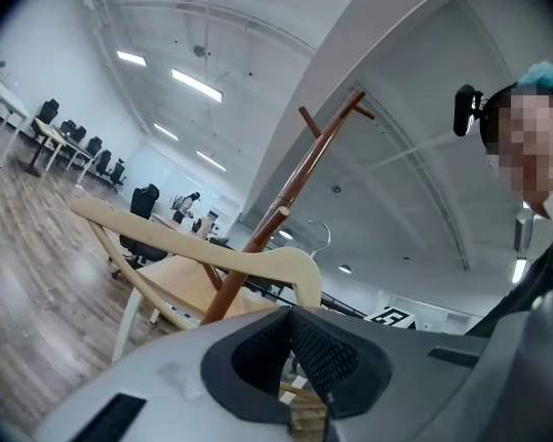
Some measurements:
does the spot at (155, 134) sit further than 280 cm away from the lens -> yes
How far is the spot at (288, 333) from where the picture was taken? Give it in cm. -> Its depth is about 9.1 cm.
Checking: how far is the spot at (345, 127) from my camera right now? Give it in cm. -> It's 205.2 cm away.
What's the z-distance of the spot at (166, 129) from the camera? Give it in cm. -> The camera is 467.4 cm from the spot at (166, 129).
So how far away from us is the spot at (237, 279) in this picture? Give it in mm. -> Approximately 246 mm.
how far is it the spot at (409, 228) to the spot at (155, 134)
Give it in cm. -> Best guess: 881.3 cm.
